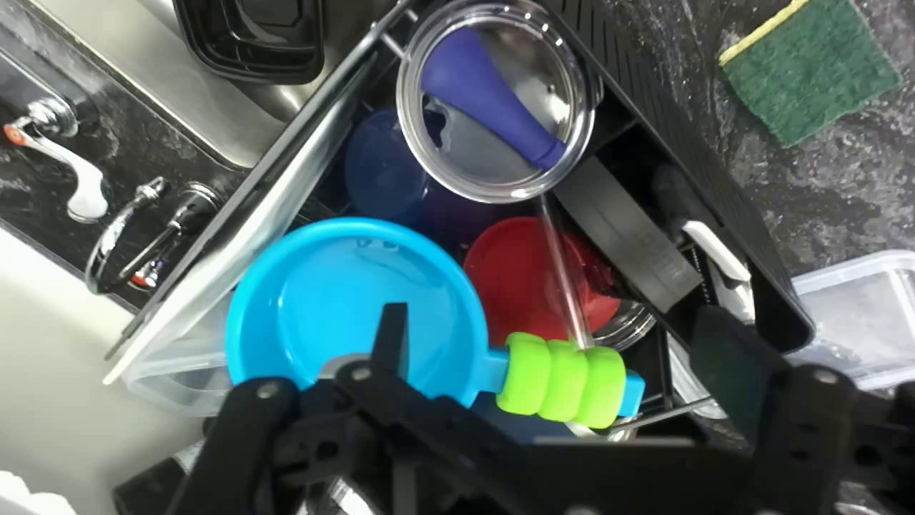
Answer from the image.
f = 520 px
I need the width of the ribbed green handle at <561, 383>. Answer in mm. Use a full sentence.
The estimated width of the ribbed green handle at <561, 383> is 37 mm.
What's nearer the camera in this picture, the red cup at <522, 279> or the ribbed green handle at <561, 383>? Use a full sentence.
The nearer to the camera, of the red cup at <522, 279> and the ribbed green handle at <561, 383>, is the ribbed green handle.
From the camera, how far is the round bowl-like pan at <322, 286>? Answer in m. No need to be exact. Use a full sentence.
The camera sees the round bowl-like pan at <322, 286> at a depth of 0.27 m.
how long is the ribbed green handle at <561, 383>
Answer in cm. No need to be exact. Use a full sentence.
In real life, the ribbed green handle at <561, 383> is about 5 cm long.
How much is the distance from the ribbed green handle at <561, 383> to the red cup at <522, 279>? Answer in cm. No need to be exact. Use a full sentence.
The ribbed green handle at <561, 383> and the red cup at <522, 279> are 8 cm apart.
